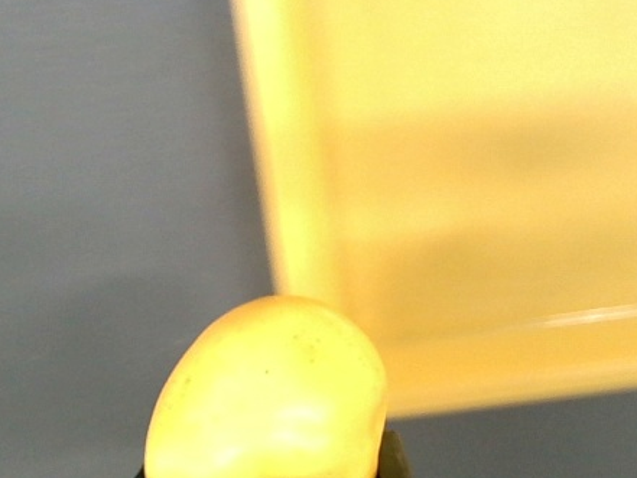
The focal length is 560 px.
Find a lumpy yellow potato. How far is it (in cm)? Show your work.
Pixel: (265, 432)
Opposite edges: (145, 454), (377, 454)
Size in the image = 377 - 145 = 232 px
Physical size ≈ 5.1 cm
Depth = focal length * physical size / size in the image = 560 * 5.1 / 232 = 12.3 cm
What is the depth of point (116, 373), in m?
0.286
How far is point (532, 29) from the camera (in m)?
0.227
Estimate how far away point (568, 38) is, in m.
0.229
